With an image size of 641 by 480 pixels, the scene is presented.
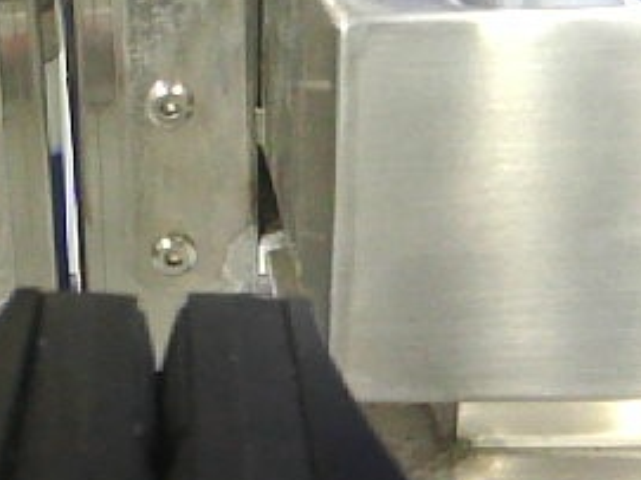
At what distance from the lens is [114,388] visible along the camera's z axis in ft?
0.302

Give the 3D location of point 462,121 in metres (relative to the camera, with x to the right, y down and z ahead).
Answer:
(0.022, -0.019, 0.190)

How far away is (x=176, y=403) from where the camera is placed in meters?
0.091

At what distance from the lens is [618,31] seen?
0.187 metres

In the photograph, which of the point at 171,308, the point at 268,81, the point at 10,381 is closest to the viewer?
the point at 10,381

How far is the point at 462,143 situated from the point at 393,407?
2.83 inches

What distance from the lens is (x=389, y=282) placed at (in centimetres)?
19.9

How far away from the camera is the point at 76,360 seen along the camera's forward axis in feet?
0.314

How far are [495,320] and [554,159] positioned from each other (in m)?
0.029

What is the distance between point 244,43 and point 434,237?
122 millimetres

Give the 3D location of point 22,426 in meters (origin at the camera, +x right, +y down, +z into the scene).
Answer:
(-0.022, 0.014, 0.085)

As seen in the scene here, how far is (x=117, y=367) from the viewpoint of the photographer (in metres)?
0.095

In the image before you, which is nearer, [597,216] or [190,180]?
[597,216]

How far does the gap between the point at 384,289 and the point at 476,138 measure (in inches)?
1.16

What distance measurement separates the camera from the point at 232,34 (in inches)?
11.82

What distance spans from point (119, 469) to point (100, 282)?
251 mm

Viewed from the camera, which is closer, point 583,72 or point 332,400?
point 332,400

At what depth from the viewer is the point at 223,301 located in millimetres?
108

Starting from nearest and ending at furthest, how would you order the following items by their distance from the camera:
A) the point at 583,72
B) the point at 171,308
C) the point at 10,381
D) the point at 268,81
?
the point at 10,381 < the point at 583,72 < the point at 268,81 < the point at 171,308

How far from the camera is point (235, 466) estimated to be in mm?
82

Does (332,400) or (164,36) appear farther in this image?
(164,36)

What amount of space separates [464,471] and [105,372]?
0.501ft

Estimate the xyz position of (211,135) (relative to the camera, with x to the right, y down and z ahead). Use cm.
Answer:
(-2.9, -2.8, 31.2)
